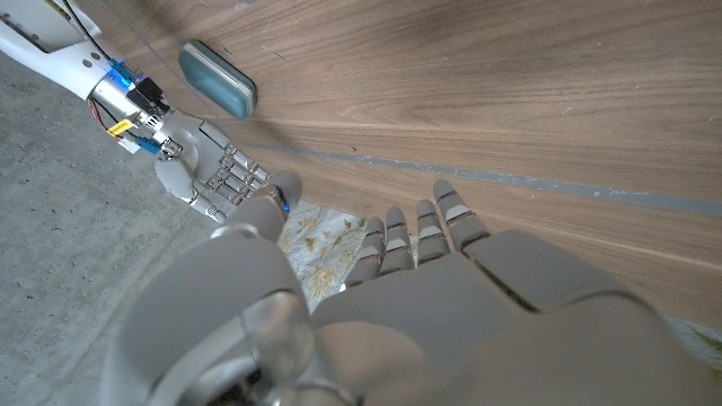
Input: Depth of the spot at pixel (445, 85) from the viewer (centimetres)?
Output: 26.5
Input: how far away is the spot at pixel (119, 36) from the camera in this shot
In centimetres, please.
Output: 56.0
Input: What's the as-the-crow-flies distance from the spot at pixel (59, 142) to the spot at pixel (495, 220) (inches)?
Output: 39.0
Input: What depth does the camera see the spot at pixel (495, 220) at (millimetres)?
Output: 414
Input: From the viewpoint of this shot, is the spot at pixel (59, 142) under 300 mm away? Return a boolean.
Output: false
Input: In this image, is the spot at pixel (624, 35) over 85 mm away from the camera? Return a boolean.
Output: true
